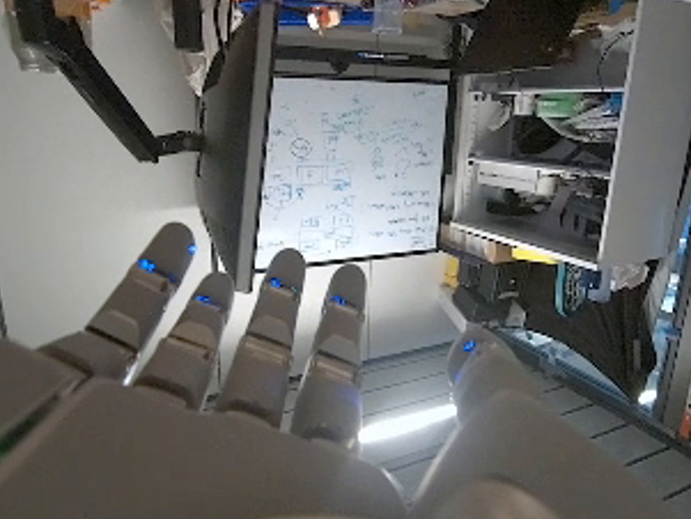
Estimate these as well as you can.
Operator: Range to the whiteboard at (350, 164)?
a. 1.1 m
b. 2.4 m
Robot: b. 2.4 m
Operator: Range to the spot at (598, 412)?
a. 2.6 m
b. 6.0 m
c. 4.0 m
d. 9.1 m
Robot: a. 2.6 m
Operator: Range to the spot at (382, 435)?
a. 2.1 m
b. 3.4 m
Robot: a. 2.1 m
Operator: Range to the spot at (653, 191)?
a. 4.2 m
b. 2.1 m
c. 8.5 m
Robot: b. 2.1 m
